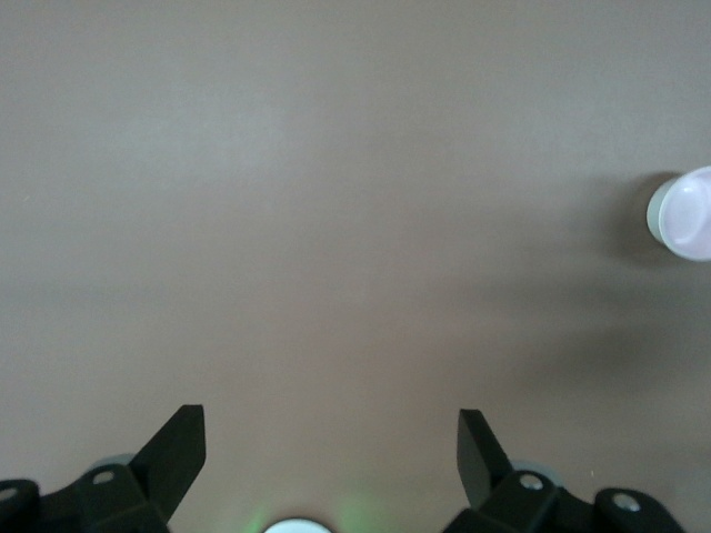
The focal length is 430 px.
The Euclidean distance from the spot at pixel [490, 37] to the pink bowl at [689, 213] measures 36.1 cm.
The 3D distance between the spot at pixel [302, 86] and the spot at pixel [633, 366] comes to 63.0 cm.
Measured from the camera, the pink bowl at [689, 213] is 58.2 cm away.
